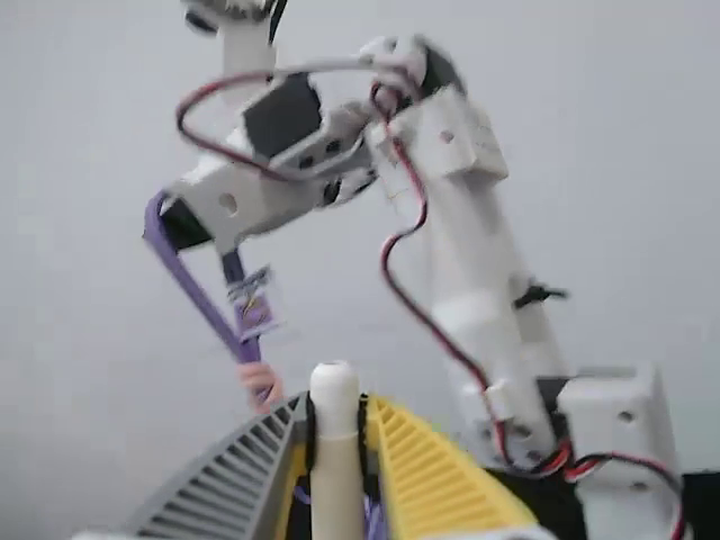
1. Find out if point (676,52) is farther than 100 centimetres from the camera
Nope
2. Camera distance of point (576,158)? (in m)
0.696 metres
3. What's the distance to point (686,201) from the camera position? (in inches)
25.6 inches
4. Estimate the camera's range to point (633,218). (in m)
0.676 metres
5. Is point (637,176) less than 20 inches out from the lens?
Nope
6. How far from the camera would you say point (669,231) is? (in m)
0.661 metres
